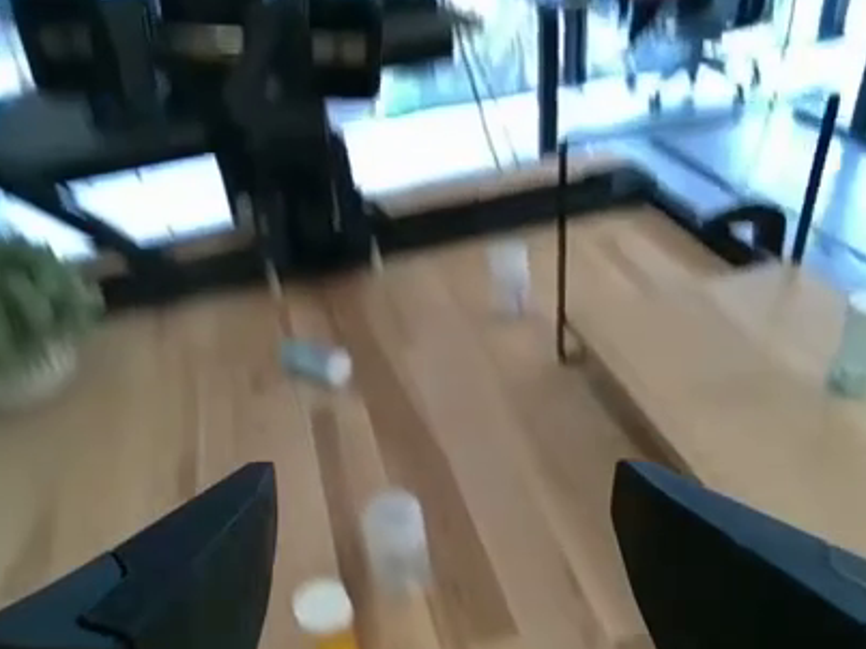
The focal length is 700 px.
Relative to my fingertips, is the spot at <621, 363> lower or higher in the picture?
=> The spot at <621, 363> is higher in the picture.
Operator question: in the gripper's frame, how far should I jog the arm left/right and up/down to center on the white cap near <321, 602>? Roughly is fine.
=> The alignment correction needed for the white cap near <321, 602> in gripper coordinates is 2 in to the left and 6 in down.
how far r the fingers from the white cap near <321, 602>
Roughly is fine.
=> The white cap near <321, 602> sits 10 in from the gripper's fingertips.
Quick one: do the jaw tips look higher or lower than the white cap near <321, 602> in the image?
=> The jaw tips are higher in the image.
